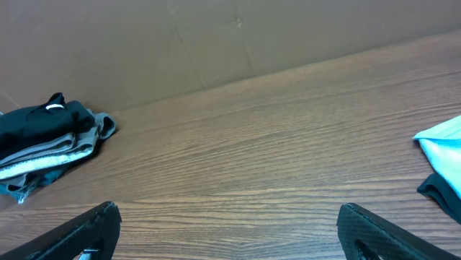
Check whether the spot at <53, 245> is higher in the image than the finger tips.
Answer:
No.
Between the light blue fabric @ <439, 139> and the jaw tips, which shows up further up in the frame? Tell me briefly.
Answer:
The light blue fabric @ <439, 139> is further up in the frame.
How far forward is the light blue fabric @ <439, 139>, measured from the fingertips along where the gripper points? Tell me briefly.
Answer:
Approximately 17 cm.
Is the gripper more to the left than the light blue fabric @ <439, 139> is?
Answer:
yes
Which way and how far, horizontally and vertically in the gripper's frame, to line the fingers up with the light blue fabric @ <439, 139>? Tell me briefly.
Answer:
You'd move 25 cm right and 5 cm down.
